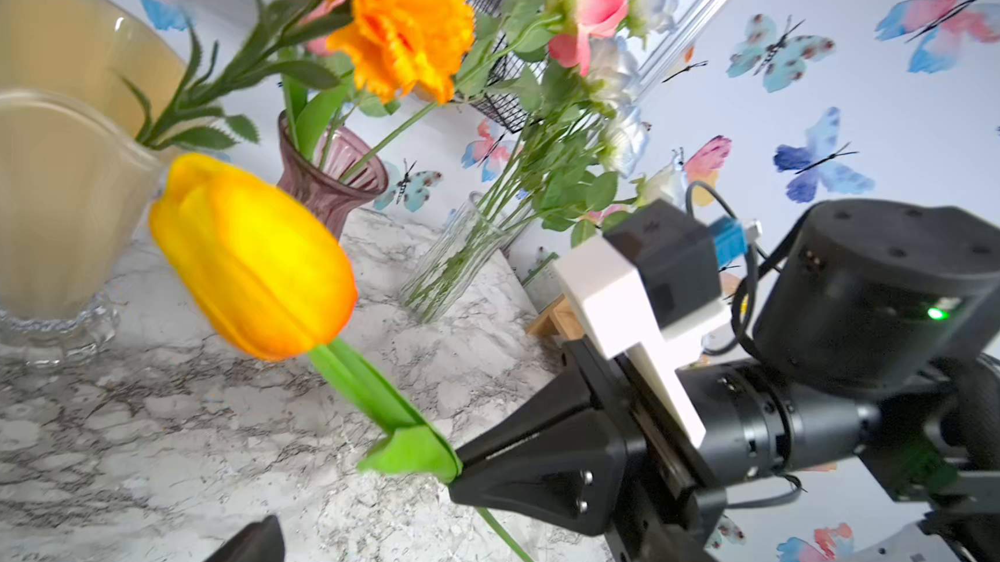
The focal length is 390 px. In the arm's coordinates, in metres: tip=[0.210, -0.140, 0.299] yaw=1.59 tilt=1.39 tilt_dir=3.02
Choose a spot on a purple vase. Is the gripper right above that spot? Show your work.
Purple vase: at (330, 197)
Going straight down, the gripper lands: below the picture
Error right in the picture ≈ -0.067 m
Error up in the picture ≈ 0.265 m
Picture right, in the arm's axes = (cos(yaw), sin(yaw)) = (cos(1.59), sin(1.59)) = (-0.019, 1.000)
Picture up, in the arm's axes = (-sin(yaw), cos(yaw)) = (-1.000, -0.019)
Move = error right × picture right + error up × picture up = -0.067 × (-0.019, 1.000) + 0.265 × (-1.000, -0.019) = (-0.264, -0.072) m
New position = tip + move = (0.210, -0.140) + (-0.264, -0.072) = (-0.054, -0.212) m
Distance to move = √((-0.264)² + (-0.072)²) = 0.274 m
Lined up (within 0.02 m)? 0.274 ≥ 0.02, so no
